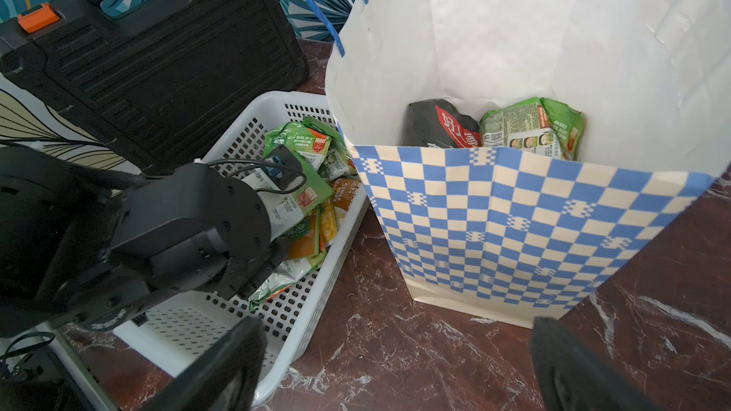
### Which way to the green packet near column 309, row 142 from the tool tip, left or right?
Left.

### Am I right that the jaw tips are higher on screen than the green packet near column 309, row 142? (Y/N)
N.

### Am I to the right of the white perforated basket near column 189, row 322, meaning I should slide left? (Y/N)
Y.

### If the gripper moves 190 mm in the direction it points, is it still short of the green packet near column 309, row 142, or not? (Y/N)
Y.

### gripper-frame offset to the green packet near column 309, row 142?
Left by 0.145 m, then down by 0.079 m, then forward by 0.369 m.

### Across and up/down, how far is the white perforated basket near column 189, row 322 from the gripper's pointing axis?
Left by 0.262 m, then down by 0.230 m.

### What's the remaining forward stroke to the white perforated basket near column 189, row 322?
0.174 m.

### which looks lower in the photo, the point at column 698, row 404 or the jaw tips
The point at column 698, row 404.

